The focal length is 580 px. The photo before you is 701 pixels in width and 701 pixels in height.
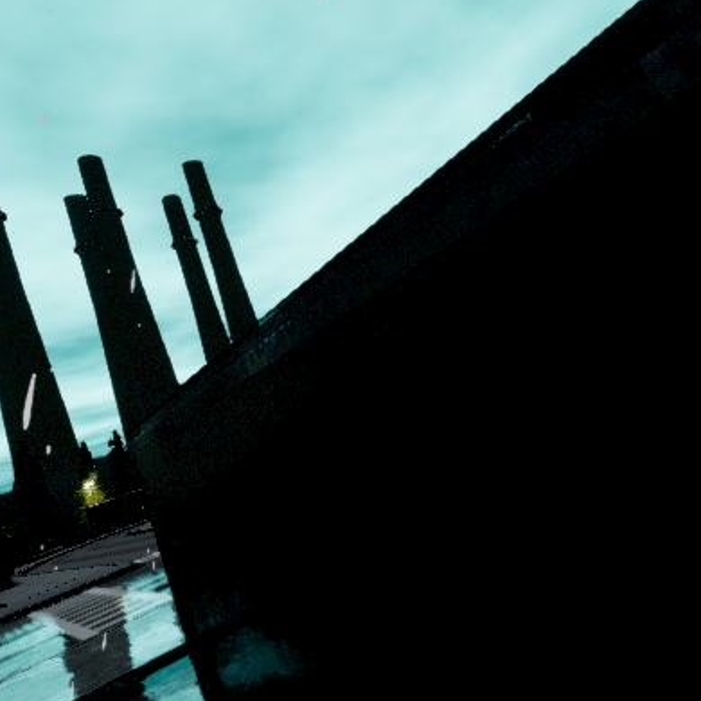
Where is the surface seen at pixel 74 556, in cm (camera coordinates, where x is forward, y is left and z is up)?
(6452, 2932, -2243)

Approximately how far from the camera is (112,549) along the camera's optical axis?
54394mm

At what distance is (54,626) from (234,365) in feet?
74.0

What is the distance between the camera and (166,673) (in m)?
11.6

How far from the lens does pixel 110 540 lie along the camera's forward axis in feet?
241

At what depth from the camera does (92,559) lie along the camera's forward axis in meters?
49.1

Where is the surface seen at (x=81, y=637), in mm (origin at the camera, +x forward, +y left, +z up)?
(17385, 7733, -8434)

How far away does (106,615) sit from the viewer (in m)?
19.6

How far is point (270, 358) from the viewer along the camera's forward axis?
2.94 meters

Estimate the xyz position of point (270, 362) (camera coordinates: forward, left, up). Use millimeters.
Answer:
(2950, 386, -69)

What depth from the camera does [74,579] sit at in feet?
110

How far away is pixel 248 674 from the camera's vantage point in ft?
13.7

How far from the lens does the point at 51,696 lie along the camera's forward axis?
1117 centimetres
